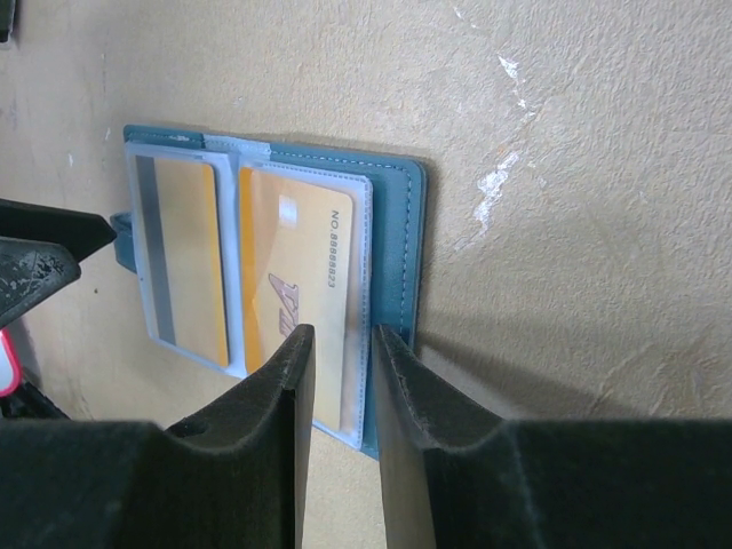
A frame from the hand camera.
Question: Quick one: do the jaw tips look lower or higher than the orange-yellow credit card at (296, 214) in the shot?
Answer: Lower

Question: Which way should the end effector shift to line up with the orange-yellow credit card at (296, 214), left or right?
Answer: Left

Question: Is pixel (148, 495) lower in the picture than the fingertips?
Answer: Yes

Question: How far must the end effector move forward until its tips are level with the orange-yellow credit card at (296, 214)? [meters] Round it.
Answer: 0.03 meters

